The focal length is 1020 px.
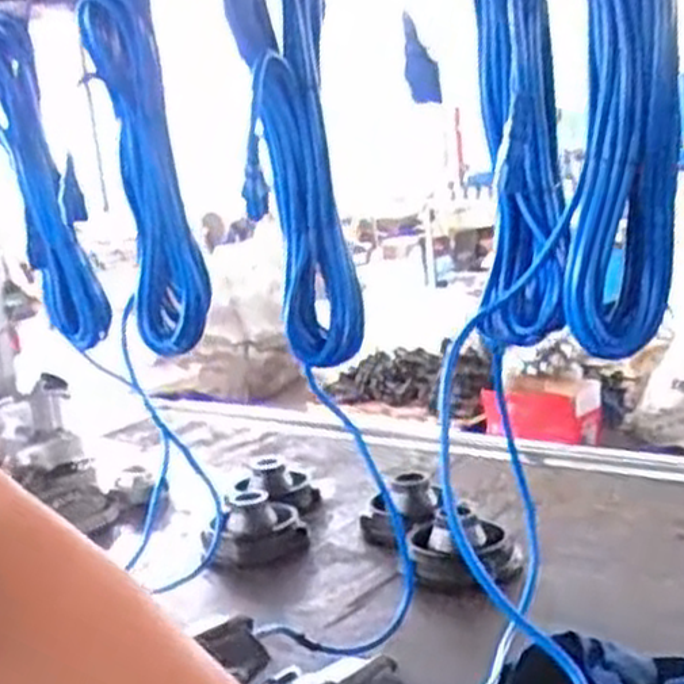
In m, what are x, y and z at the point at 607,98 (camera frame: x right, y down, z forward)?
(0.192, -0.176, 0.751)

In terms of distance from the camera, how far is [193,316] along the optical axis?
109.1 centimetres

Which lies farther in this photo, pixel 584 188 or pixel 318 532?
pixel 318 532

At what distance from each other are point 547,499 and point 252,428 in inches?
29.28

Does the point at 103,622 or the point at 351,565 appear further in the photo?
the point at 351,565

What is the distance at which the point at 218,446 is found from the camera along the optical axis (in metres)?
1.911

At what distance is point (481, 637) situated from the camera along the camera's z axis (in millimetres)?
1047

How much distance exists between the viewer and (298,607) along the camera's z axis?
114.4 cm

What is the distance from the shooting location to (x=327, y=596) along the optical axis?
1158mm

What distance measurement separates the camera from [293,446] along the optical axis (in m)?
1.857

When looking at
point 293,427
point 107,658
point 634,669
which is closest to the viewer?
point 107,658

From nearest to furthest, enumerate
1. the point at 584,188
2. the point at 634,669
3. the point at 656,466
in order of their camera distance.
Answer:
the point at 584,188
the point at 634,669
the point at 656,466

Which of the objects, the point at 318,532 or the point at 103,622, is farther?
the point at 318,532

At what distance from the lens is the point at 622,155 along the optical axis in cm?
74.4

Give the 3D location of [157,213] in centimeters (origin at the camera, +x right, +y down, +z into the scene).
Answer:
(-19.2, -13.4, 106.8)

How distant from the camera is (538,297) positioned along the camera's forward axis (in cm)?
80.5

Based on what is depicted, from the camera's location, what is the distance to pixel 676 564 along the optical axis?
118.6 cm

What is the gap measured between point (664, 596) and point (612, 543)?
0.504 ft

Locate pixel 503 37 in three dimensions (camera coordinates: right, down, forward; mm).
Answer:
(110, -208, 709)

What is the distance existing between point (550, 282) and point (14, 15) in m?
0.740

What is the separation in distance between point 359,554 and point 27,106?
26.50 inches

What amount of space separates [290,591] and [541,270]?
59.7 centimetres

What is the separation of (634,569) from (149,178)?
0.699m
